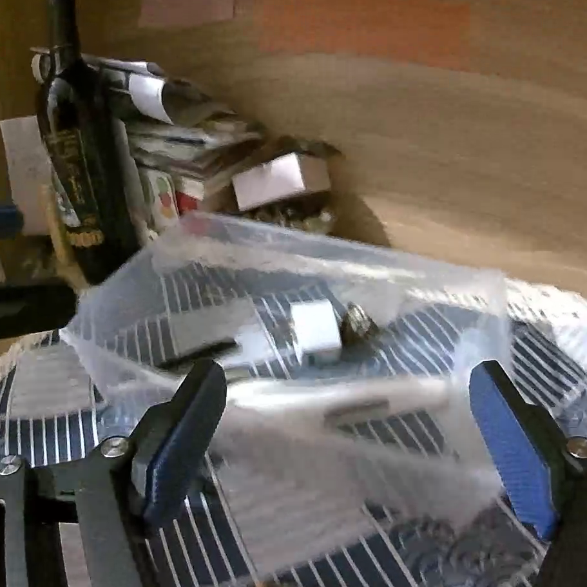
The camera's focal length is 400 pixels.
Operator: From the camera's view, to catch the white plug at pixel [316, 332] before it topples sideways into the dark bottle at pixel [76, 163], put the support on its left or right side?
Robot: left
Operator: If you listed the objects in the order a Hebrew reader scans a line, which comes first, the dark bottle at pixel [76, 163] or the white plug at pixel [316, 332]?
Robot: the white plug
